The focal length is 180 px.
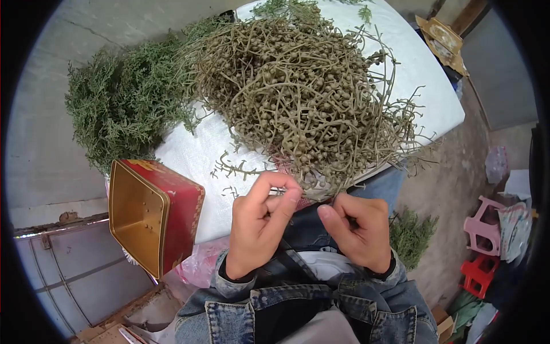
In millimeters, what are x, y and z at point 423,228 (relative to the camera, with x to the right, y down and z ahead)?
(1028, 416, 839)

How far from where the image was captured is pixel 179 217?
0.880 feet

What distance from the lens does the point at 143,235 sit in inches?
14.06

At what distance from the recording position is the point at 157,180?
0.834ft

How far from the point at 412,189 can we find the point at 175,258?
123.8cm

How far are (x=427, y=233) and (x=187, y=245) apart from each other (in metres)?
1.358

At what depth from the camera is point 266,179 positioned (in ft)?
0.620

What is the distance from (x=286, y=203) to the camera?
0.610 ft

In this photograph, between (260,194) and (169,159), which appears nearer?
(260,194)

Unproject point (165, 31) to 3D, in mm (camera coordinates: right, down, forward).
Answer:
(-280, -350, 281)

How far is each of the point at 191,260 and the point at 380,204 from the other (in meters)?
0.922

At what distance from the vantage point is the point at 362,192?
0.468 meters

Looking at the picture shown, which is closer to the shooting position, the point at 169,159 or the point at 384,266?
the point at 384,266

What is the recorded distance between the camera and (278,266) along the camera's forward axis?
37.9cm

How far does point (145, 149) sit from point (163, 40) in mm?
291

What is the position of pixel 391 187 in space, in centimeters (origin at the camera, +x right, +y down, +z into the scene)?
(37.1, 6.2, 46.9)

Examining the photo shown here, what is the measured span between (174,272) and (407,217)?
1553 millimetres

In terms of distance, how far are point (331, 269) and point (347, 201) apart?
27.2 cm

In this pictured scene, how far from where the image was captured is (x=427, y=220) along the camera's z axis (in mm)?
842

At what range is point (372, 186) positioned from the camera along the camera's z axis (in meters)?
0.469
